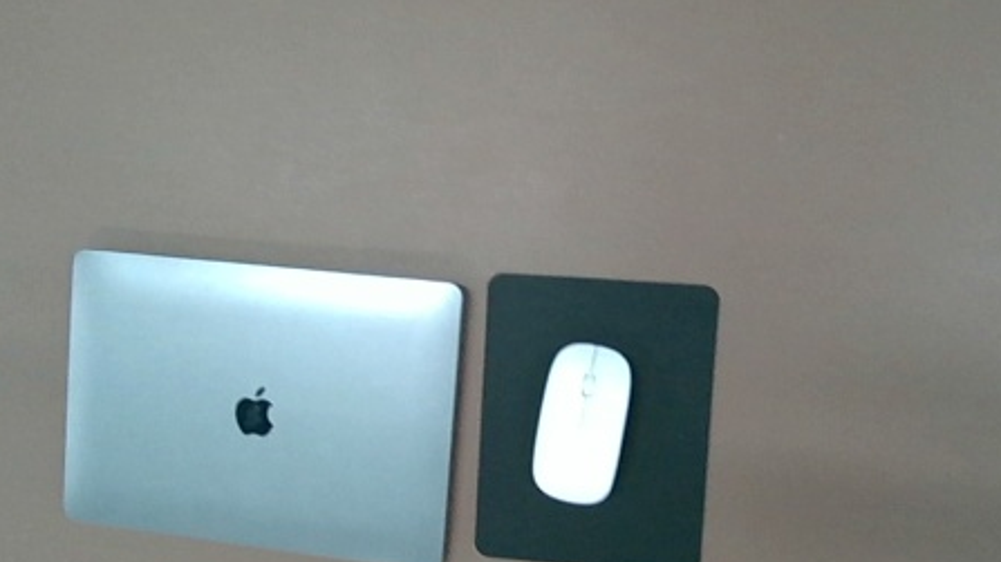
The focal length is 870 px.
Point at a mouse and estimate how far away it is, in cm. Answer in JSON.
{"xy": [583, 422], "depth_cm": 60.7}
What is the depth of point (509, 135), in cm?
61.8
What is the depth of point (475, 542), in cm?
63.8
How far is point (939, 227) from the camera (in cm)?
58.7
